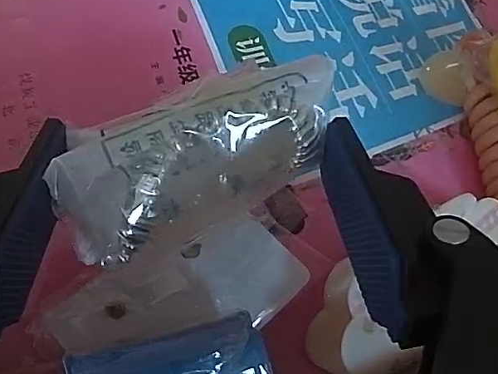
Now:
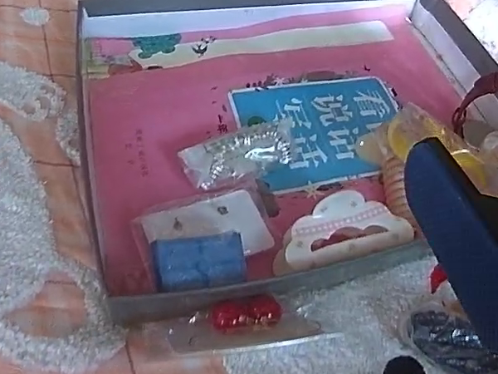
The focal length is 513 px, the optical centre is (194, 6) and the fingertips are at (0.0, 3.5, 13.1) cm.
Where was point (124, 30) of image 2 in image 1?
out of view
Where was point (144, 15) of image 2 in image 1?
out of view
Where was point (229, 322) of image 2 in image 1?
out of view
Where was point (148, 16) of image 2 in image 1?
out of view
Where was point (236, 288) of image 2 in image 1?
out of view
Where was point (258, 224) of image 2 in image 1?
[274, 260]
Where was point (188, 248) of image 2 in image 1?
out of view
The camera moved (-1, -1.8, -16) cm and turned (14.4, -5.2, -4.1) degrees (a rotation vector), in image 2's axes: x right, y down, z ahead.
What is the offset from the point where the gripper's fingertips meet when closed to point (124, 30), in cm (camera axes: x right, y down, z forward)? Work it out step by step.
In image 1: out of view, so can't triangulate
Estimated depth ≈ 39.2 cm
Right of the camera = (x - centre x) × depth / focal length = (124 - 194) × 39.2 / 513 = -5.3 cm
Down from the camera = (y - centre y) × depth / focal length = (30 - 6) × 39.2 / 513 = 1.8 cm
Offset = (right, down, depth) - fingertips = (-5.3, 1.8, 39.2) - (0.0, 3.5, 13.1) = (-5.3, -1.7, 26.1) cm
Is that point where the fingertips would close? no
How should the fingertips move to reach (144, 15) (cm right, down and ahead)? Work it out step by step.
In image 1: out of view, so can't triangulate
Estimated depth ≈ 39.0 cm
Right of the camera = (x - centre x) × depth / focal length = (144 - 194) × 39.0 / 513 = -3.8 cm
Down from the camera = (y - centre y) × depth / focal length = (15 - 6) × 39.0 / 513 = 0.7 cm
Offset = (right, down, depth) - fingertips = (-3.8, 0.7, 39.0) - (0.0, 3.5, 13.1) = (-3.8, -2.8, 25.9) cm
Is that point where the fingertips would close? no
